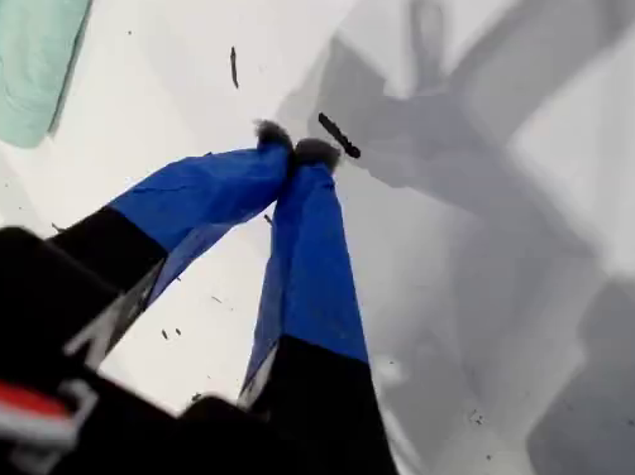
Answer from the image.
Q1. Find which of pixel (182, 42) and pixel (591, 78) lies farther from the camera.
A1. pixel (182, 42)

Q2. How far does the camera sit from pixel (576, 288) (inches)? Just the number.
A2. 5.7

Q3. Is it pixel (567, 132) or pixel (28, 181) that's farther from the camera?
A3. pixel (28, 181)

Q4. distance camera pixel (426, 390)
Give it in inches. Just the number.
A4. 7.1

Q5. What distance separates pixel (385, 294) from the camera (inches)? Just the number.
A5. 7.0

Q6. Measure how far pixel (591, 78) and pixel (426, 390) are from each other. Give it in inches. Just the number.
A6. 3.8

